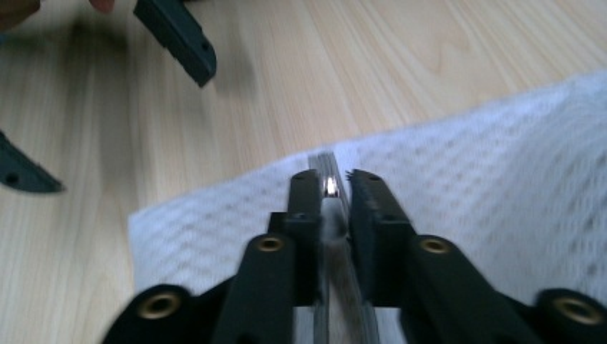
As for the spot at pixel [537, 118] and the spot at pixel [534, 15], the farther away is the spot at pixel [534, 15].
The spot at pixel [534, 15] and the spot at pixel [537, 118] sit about 72 millimetres from each other.
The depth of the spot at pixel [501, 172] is 126 millimetres.
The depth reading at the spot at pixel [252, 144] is 145 millimetres.
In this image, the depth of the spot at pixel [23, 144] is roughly 156 millimetres.
